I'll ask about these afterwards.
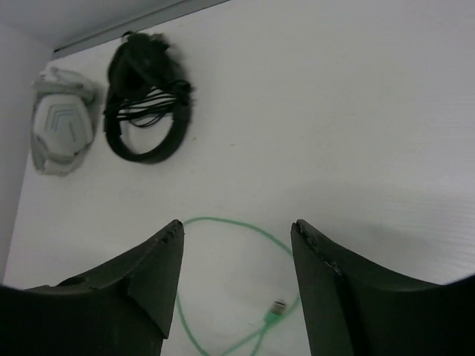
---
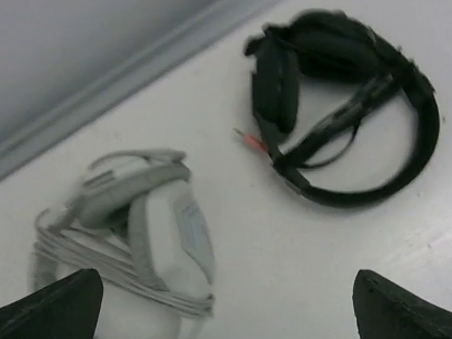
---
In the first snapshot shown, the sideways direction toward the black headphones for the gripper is left.
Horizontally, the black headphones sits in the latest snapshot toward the right.
